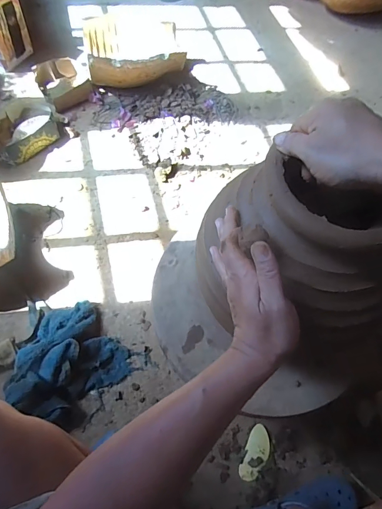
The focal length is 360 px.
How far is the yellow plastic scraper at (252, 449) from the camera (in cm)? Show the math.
Endpoints: (264, 426), (246, 481)
True size ≈ 12.7 cm
Apparent size = √((264 - 246)² + (481 - 426)²) = 58 px
Distance from the camera = focal length × true size / apparent size = 360 × 12.7 / 58 = 78.8 cm
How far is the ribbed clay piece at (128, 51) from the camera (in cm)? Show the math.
Endpoints: (86, 52), (186, 53)
True size ≈ 36.8 cm
Apparent size = √((186 - 86)² + (53 - 52)²) = 100 px
Distance from the camera = focal length × true size / apparent size = 360 × 36.8 / 100 = 132.5 cm
